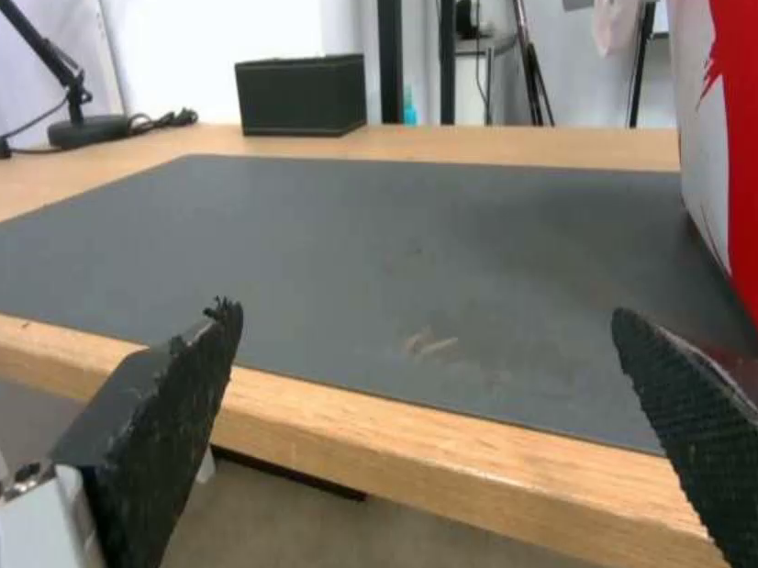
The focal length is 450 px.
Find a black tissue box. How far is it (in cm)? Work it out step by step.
Pixel: (289, 95)
Edge pixels: (240, 102), (364, 93)
Apparent size = sqrt((364 - 240)^2 + (102 - 93)^2) = 124 px
Real size: about 22.3 cm
Distance = focal length * real size / apparent size = 450 * 22.3 / 124 = 80.9 cm
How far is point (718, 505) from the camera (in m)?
0.088
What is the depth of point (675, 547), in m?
0.179
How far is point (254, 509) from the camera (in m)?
1.226
